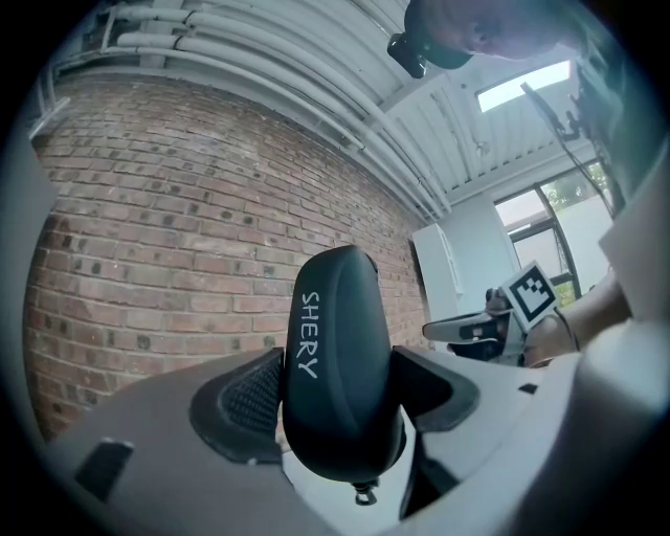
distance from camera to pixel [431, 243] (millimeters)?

1312 mm.

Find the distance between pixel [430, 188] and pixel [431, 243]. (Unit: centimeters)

108.1 cm.

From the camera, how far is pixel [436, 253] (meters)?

1.276 m.

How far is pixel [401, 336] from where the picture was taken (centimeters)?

95.3 cm.

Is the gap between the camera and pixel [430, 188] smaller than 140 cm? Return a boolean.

False

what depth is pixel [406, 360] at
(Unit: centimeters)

8.5 cm.

